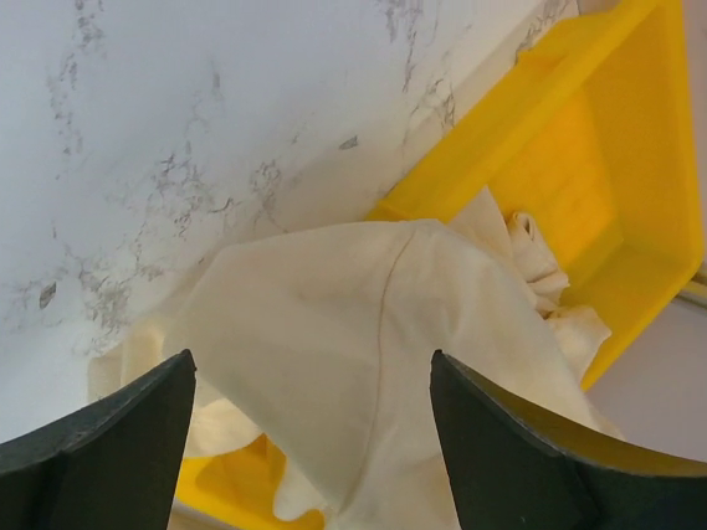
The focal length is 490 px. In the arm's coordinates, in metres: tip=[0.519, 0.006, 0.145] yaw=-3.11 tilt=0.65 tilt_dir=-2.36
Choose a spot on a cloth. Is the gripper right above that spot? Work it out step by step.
Cloth: at (312, 329)
Going straight down, the gripper lands at: (235, 292)
Offset right in the image ≈ 0.025 m
Offset up in the image ≈ -0.015 m
Image right, in the arm's axes = (cos(yaw), sin(yaw)) = (cos(-3.11), sin(-3.11)) = (-1.000, -0.032)
Image up, in the arm's axes = (-sin(yaw), cos(yaw)) = (0.032, -1.000)
Move = offset right × image right + offset up × image up = 0.025 × (-1.000, -0.032) + (-0.015) × (0.032, -1.000) = (-0.025, 0.014) m
New position = tip + move = (0.519, 0.006) + (-0.025, 0.014) = (0.494, 0.020) m
Distance to move = √((-0.025)² + 0.014²) = 0.029 m
Lined up (within 0.02 m)? 0.029 ≥ 0.02, so no
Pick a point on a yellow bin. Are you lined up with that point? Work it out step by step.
Yellow bin: at (577, 142)
Going straight down, the gripper lands at: (235, 292)
Offset right in the image ≈ 0.283 m
Offset up in the image ≈ 0.036 m
Image right, in the arm's axes = (cos(yaw), sin(yaw)) = (cos(-3.11), sin(-3.11)) = (-1.000, -0.032)
Image up, in the arm's axes = (-sin(yaw), cos(yaw)) = (0.032, -1.000)
Move = offset right × image right + offset up × image up = 0.283 × (-1.000, -0.032) + 0.036 × (0.032, -1.000) = (-0.282, -0.045) m
New position = tip + move = (0.519, 0.006) + (-0.282, -0.045) = (0.237, -0.039) m
Distance to move = √((-0.282)² + (-0.045)²) = 0.286 m
Lined up (within 0.02 m)? 0.286 ≥ 0.02, so no
